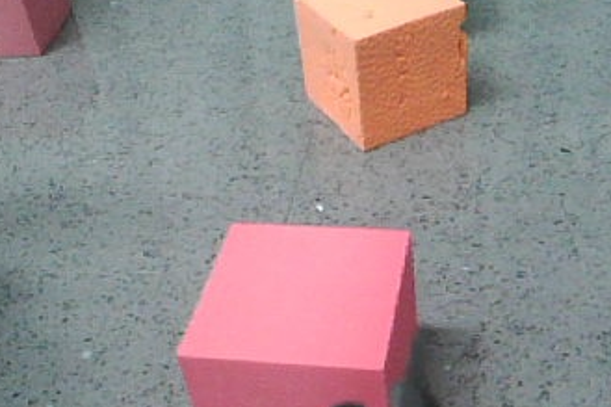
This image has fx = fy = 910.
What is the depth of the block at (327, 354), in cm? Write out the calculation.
True span ≈ 7.0 cm
Endpoints: (179, 349), (407, 357)
Span in the image = √((407 − 179)² + (357 − 349)²) = 228 px
Depth = focal length × true span / span in the image = 910 × 7.0 / 228 = 27.9 cm
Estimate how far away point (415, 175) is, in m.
0.423
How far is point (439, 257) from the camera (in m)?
0.379
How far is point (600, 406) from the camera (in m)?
0.314
